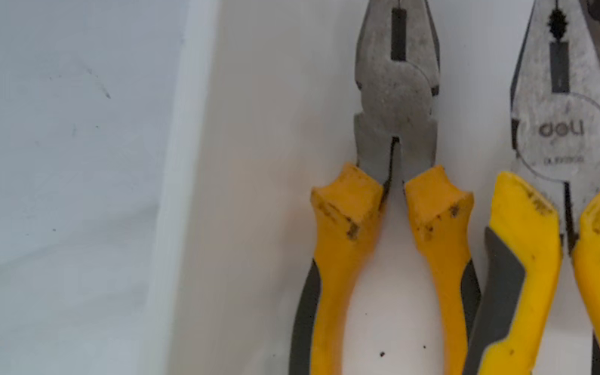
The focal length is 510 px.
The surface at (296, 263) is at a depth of 165 millimetres.
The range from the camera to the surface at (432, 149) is 150 millimetres.
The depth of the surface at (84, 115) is 187 millimetres.
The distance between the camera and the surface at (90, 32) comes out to 189 millimetres.
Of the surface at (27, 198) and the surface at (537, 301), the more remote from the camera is the surface at (27, 198).
